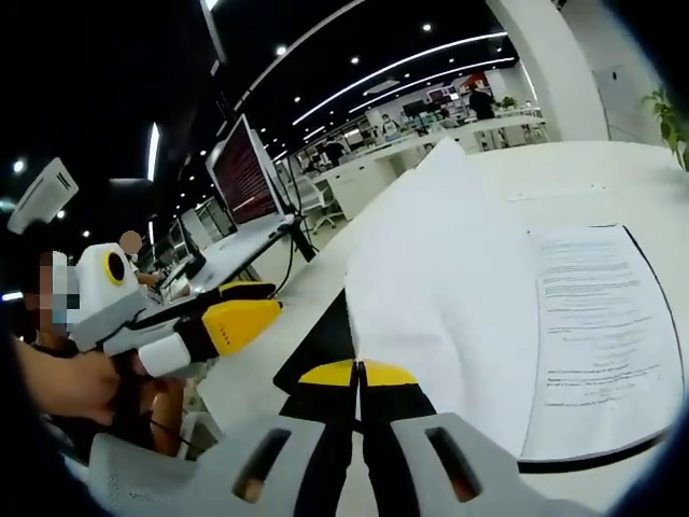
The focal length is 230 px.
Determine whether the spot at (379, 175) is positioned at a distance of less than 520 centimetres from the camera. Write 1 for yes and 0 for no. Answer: 1
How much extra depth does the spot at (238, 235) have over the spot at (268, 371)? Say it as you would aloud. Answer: thirty-three centimetres
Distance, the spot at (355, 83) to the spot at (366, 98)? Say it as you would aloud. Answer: one hundred fourteen centimetres
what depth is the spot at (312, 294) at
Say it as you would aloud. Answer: forty-two centimetres
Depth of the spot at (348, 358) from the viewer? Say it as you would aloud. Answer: twenty-five centimetres
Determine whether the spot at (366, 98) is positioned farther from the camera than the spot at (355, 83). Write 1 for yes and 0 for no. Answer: 1
